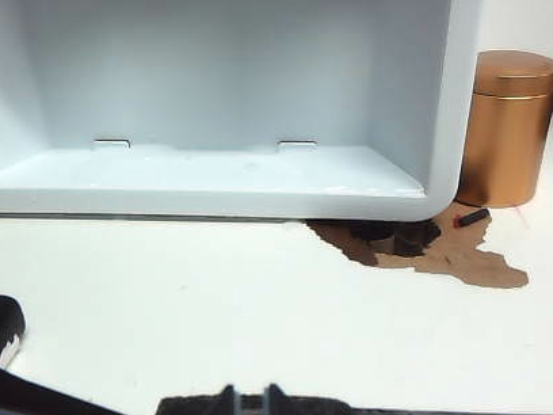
The picture puts the copper can at pixel [506, 124] at a depth of 28.5 cm.
The picture puts the surface at [42, 205] at a depth of 30.7 cm.
The picture puts the surface at [15, 309] at a depth of 21.9 cm.
